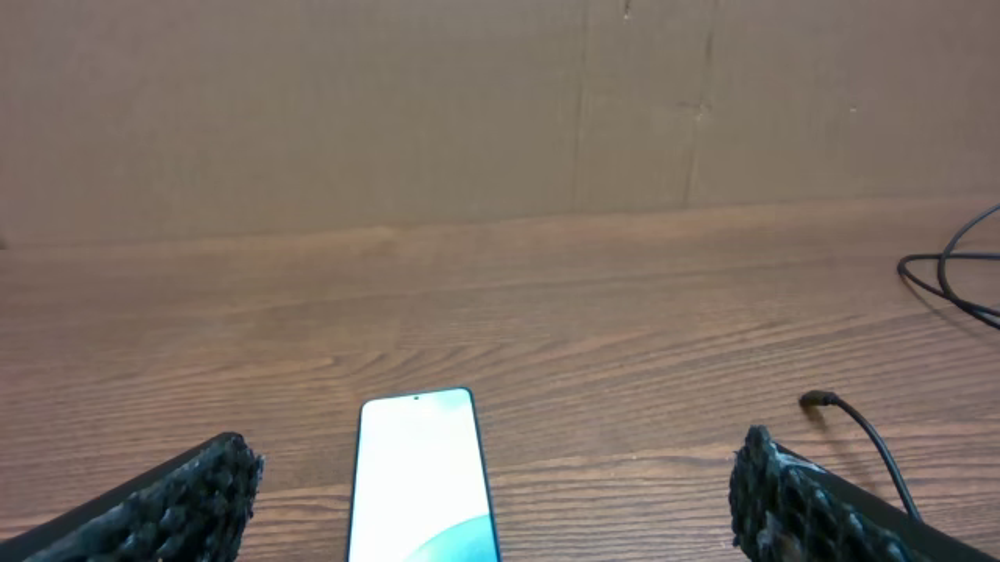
What is the lateral distance, with direction, from the gripper tips to the phone located at x=421, y=480? Roughly is fine. Don't use digits. Answer: left by forty-five millimetres
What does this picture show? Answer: It shows a gripper's two dark fingers on either side of a lit phone on a wooden-looking surface, with black cable to the right.
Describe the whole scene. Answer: A phone with a bright, mostly white screen lies on a brown wood-grain surface, with a plain brownish panel behind it. A black cable is looped at the right edge, and a black cable end with a connector lies nearer the front. Two dark, rough-textured gripper fingers reach in from the lower left and lower right corners.
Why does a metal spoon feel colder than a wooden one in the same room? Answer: Metal conducts heat away from your hand faster than wood does.
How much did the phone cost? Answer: The photo can't show what it cost, so I can't tell.
Along the approach direction, how far is the phone located at x=421, y=480 past the fingertips? Roughly is fine. Don't use digits. Answer: one hundred thirty-nine millimetres
